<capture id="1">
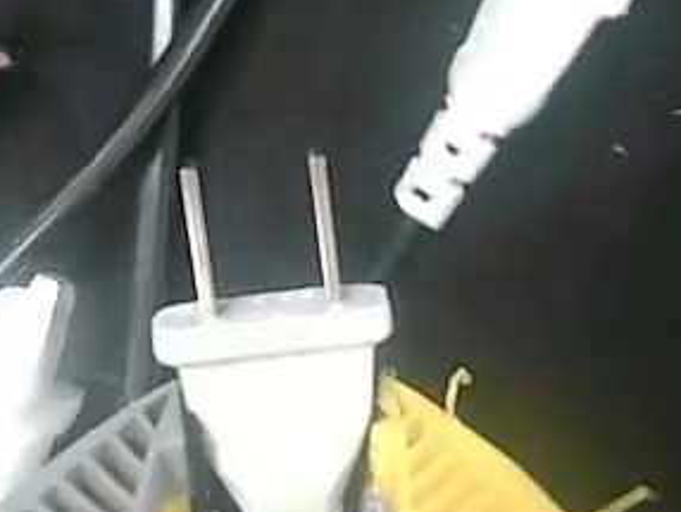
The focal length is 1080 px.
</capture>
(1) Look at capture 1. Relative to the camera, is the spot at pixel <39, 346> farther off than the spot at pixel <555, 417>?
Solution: Nope
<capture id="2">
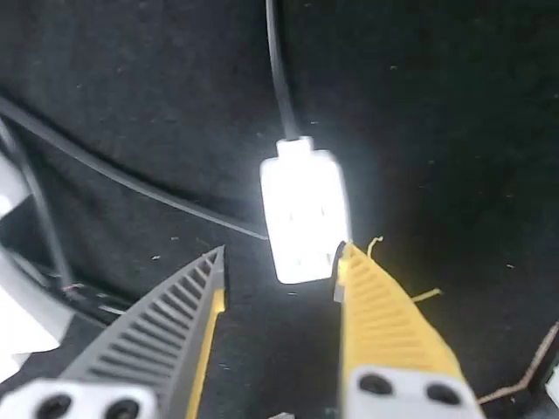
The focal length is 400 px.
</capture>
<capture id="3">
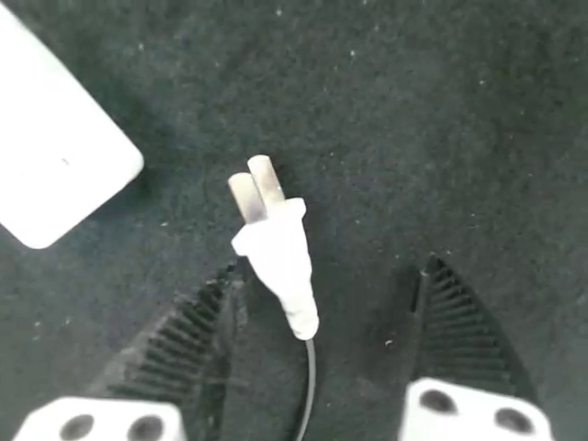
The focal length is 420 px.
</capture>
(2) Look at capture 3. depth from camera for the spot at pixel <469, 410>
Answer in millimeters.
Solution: 78
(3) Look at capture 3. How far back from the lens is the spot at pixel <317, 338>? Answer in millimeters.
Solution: 139
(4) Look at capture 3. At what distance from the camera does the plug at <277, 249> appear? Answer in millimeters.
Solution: 107
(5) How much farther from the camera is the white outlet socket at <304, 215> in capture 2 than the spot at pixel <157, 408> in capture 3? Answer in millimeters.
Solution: 79
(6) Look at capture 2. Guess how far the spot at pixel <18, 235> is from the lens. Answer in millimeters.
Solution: 170
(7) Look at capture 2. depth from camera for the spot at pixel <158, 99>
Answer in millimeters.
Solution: 150
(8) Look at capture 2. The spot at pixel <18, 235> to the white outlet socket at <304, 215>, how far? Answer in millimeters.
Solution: 122
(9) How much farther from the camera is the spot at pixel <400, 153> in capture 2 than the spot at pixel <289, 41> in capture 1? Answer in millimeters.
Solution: 22
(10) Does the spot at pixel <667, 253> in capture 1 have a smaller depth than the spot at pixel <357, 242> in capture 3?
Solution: Nope
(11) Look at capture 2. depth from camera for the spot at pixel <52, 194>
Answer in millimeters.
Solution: 164
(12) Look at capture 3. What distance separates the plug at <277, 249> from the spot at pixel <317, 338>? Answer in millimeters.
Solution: 47
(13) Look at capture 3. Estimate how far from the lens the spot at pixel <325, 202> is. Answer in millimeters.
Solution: 122
